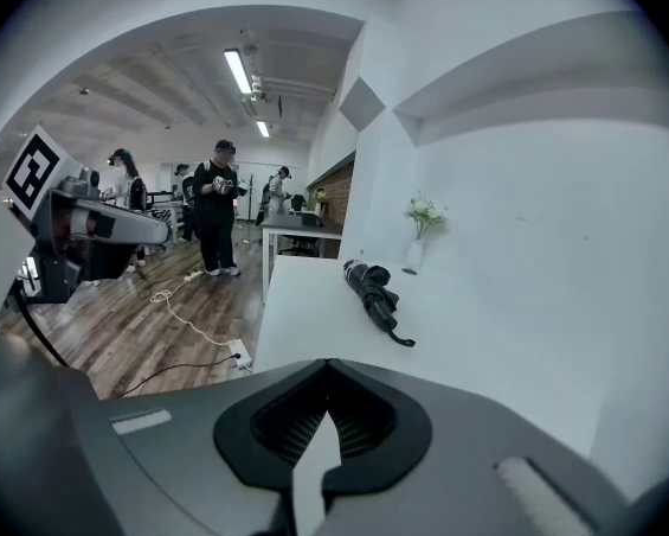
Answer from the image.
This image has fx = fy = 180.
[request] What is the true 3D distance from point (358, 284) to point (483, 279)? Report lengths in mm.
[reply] Approx. 395 mm.
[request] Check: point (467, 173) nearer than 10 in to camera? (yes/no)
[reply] No.
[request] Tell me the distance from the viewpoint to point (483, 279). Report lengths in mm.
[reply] Approx. 454 mm.
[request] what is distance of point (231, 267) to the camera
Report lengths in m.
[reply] Approx. 2.211 m.
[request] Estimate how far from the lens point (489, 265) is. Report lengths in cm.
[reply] Approx. 43.8 cm.
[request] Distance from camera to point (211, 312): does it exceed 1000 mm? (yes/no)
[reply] Yes.
